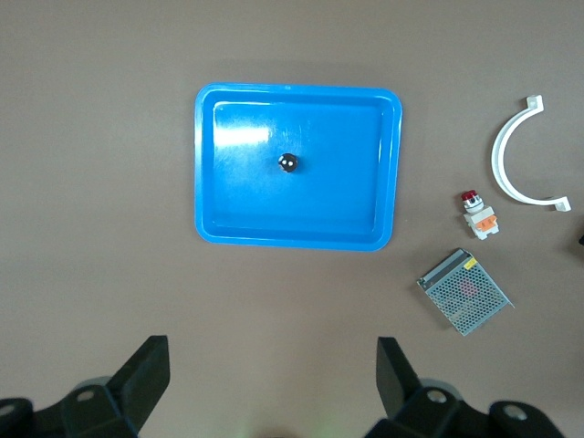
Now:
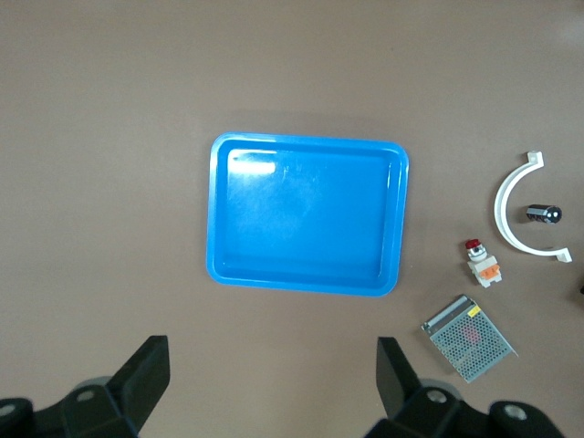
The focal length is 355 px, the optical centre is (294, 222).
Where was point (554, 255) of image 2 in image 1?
[552, 205]
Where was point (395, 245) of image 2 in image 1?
[389, 197]
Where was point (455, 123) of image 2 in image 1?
[451, 68]
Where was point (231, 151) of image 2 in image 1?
[216, 104]
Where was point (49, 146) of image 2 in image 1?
[26, 104]
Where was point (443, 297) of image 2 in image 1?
[438, 251]
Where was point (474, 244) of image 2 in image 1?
[470, 195]
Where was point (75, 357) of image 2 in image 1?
[68, 322]
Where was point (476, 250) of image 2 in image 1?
[473, 201]
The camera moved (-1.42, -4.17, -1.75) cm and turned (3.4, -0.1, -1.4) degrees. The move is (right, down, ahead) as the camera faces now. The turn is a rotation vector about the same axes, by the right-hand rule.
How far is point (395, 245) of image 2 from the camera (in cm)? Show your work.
Same point in image 1: (389, 197)
Lens distortion: small
With the camera's turn undone = (389, 197) rotated by (-3.4, 0.1, 1.4) degrees = (390, 220)
Disparity in y = 220 - 245 = -25 px
Pixels from centre = 220 - 222 = -2 px
Depth = (focal length * move down - pixels from centre * move ahead) / disparity = (355 * (-4.17) - (-2) * (-1.75)) / (-25) = (-1480.35 - 3.5) / (-25) = -1483.85 / (-25) = 59.4 cm
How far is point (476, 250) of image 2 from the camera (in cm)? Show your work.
Same point in image 1: (473, 201)
Lens distortion: small
With the camera's turn undone = (473, 201) rotated by (-3.4, 0.1, 1.4) degrees = (474, 226)
Disparity in y = 226 - 250 = -24 px
Pixels from centre = 226 - 222 = 4 px
Depth = (focal length * move down - pixels from centre * move ahead) / disparity = (355 * (-4.17) - 4 * (-1.75)) / (-24) = (-1480.35 - (-7)) / (-24) = -1473.35 / (-24) = 61.4 cm
